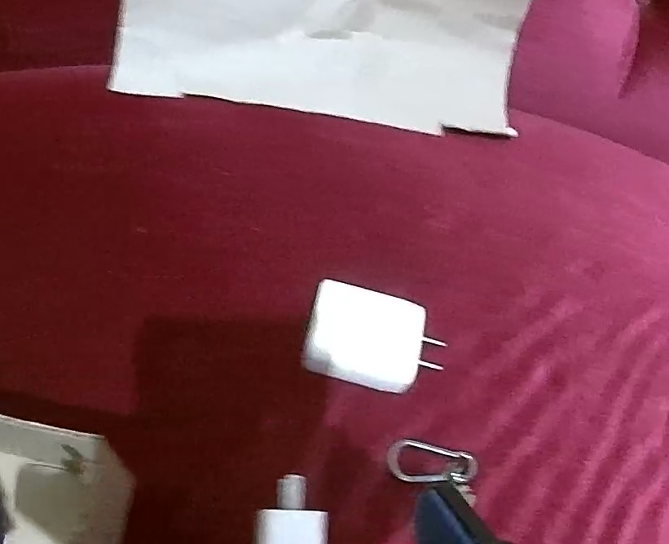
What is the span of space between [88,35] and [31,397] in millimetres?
309

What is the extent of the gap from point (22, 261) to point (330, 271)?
17.9cm

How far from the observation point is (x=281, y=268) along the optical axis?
0.903 feet

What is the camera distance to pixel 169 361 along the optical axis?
23.5 cm

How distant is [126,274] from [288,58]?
207 millimetres

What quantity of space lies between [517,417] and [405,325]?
0.086 m

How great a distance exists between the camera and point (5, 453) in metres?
0.188

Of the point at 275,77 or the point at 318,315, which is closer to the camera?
the point at 318,315

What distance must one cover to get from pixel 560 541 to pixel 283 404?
169 mm

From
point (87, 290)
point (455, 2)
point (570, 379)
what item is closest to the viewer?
point (87, 290)

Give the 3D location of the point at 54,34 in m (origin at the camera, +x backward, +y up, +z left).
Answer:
(-0.349, 0.216, 0.224)

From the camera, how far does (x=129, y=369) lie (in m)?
0.229

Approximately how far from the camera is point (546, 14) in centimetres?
35.5

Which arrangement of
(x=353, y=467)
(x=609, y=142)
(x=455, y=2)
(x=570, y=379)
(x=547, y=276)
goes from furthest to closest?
(x=609, y=142) > (x=455, y=2) > (x=547, y=276) > (x=570, y=379) > (x=353, y=467)

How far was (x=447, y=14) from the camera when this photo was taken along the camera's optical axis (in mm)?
357

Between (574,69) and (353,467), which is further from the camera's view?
(574,69)

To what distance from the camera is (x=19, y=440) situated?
16.1 cm

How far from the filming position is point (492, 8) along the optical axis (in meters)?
0.354

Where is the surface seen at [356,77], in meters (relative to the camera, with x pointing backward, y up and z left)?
(-0.361, 0.147, -0.022)

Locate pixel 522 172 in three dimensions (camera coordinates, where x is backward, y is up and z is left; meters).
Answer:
(-0.358, 0.077, -0.145)

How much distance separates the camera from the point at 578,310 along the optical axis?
0.978 feet

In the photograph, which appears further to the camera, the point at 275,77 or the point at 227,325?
the point at 275,77

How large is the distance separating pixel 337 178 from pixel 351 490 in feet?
0.620
